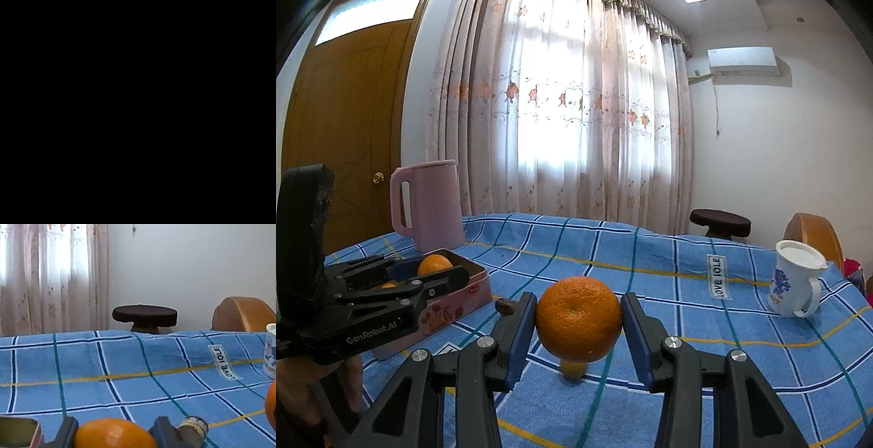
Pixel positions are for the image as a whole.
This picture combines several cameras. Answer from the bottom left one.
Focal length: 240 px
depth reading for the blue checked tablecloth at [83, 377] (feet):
1.3
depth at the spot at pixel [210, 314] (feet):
8.3
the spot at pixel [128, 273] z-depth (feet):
8.5
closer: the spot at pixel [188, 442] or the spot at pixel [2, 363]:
spot at pixel [188, 442]
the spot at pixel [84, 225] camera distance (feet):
6.6
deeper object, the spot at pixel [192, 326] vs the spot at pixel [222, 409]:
spot at pixel [192, 326]
